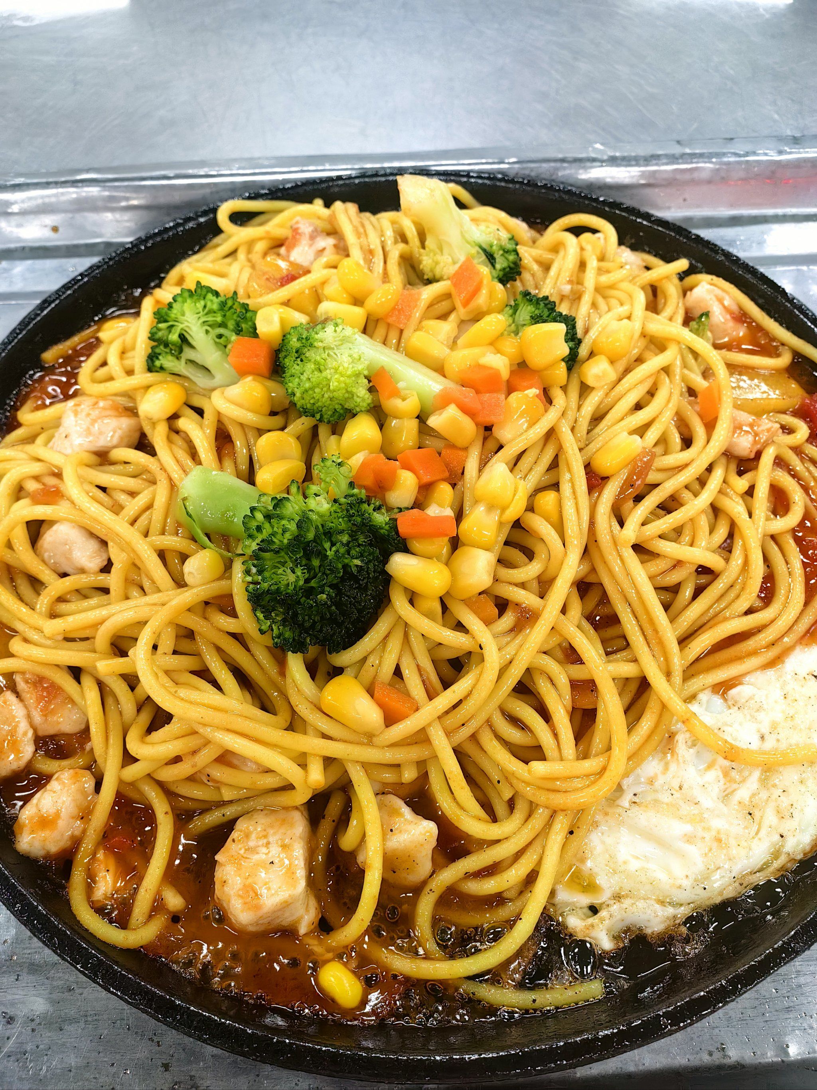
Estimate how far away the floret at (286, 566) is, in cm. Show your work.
Edges: (192, 533), (399, 534)
True size ~ 4.3 cm
Size in pixels = sqrt((399 - 192)**2 + (534 - 533)**2) = 207 px
Focal length ~ 850 px
Depth = focal length * true size / size in pixels = 850 * 4.3 / 207 = 17.7 cm
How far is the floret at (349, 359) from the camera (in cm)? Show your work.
Edges: (285, 333), (431, 411)
True size ~ 4.1 cm
Size in pixels = sqrt((431 - 285)**2 + (411 - 333)**2) = 166 px
Depth = focal length * true size / size in pixels = 850 * 4.1 / 166 = 21.0 cm
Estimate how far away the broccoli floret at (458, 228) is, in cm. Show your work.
Edges: (398, 178), (516, 278)
True size ~ 4.8 cm
Size in pixels = sqrt((516 - 398)**2 + (278 - 178)**2) = 155 px
Depth = focal length * true size / size in pixels = 850 * 4.8 / 155 = 26.3 cm
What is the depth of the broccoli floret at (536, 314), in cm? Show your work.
Edges: (504, 308), (578, 351)
True size ~ 2.3 cm
Size in pixels = sqrt((578 - 504)**2 + (351 - 308)**2) = 86 px
Depth = focal length * true size / size in pixels = 850 * 2.3 / 86 = 22.7 cm
